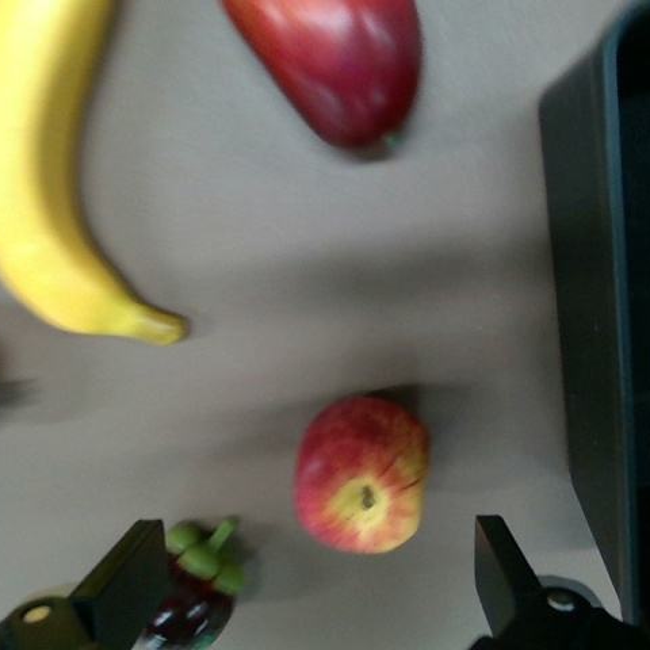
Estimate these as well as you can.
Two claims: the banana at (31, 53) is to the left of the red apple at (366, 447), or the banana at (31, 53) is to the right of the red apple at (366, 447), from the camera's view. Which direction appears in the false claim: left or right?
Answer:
right
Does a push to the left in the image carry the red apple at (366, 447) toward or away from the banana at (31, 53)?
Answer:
toward
